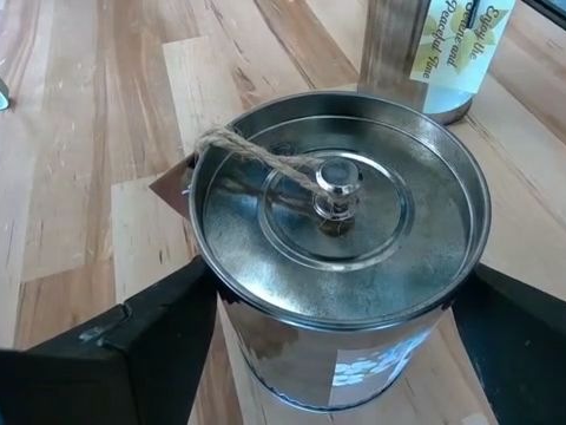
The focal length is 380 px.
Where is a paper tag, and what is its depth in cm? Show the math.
Position in the image: (456, 47)
Edges: (424, 28), (494, 48)
Size in the image = √((494 − 424)² + (48 − 28)²) = 73 px
True size ≈ 3.5 cm
Depth = focal length × true size ÷ size in the image = 380 × 3.5 ÷ 73 = 18.2 cm
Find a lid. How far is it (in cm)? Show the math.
Position in the image: (351, 265)
Edges: (191, 210), (488, 210)
Size in the image = 488 − 191 = 297 px
True size ≈ 7.4 cm
Depth = focal length × true size ÷ size in the image = 380 × 7.4 ÷ 297 = 9.5 cm
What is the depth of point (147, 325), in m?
0.07
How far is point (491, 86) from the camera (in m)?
0.27
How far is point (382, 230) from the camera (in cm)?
9.6
